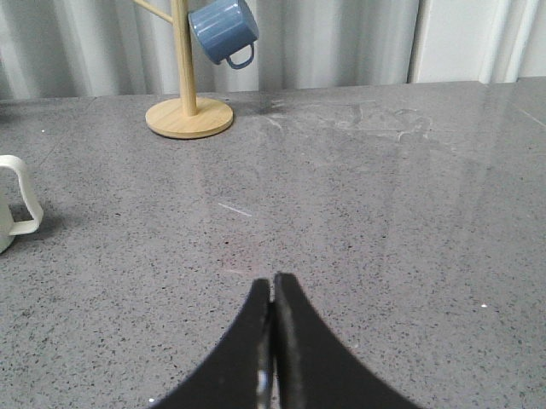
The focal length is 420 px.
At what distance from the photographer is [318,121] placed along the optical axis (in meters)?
0.626

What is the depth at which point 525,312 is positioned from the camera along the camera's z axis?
319 mm

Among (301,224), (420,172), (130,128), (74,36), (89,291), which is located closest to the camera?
(89,291)

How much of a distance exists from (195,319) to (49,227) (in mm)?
200

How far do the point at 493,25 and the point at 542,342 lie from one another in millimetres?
589

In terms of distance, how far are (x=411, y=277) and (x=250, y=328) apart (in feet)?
0.969

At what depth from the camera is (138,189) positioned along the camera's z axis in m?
0.474

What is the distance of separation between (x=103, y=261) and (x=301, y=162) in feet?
0.845

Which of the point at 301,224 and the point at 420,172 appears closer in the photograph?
the point at 301,224

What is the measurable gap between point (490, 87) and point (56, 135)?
0.701 meters

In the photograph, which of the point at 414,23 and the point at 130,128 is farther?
the point at 414,23

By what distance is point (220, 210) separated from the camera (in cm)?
43.7

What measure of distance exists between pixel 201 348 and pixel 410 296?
16.6cm

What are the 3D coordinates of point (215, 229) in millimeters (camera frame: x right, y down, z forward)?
(-54, 34, 410)

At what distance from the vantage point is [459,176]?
1.594ft

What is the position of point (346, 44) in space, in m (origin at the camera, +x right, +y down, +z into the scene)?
(0.134, -0.262, 0.737)

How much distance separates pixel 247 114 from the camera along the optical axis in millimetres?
653

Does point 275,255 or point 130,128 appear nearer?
point 275,255

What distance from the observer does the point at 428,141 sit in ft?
1.848

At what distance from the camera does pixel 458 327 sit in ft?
1.010

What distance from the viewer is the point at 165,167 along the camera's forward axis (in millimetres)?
516

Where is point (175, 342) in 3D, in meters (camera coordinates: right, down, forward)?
(-0.068, 0.105, 0.301)

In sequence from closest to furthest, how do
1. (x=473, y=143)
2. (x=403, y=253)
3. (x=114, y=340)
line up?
(x=114, y=340)
(x=403, y=253)
(x=473, y=143)
